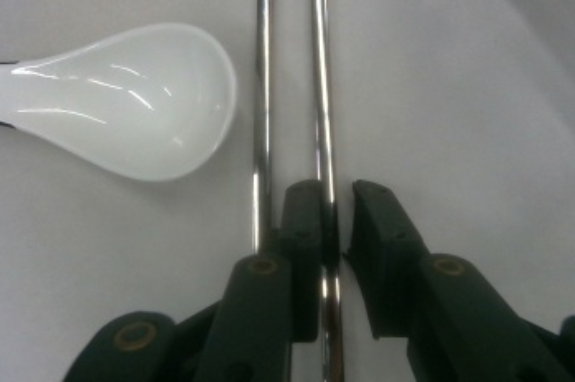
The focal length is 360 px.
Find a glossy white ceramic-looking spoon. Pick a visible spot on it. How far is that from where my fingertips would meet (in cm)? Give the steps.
Where the fingertips would meet: at (332, 205), depth ≈ 11.2 cm
Glossy white ceramic-looking spoon: at (129, 99), depth ≈ 9.9 cm
Ahead = object depth - fingertip depth = 9.9 - 11.2 = -1.3 cm
Right of the fingertips ≈ -5.7 cm
Down from the fingertips ≈ -3.0 cm
Distance = √(ahead² + right² + down²) = √((-1.3)² + (-5.7)² + (-3.0)²) = 6.6 cm
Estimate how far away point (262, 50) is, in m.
0.11
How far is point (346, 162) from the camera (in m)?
0.11
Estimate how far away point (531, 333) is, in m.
0.05
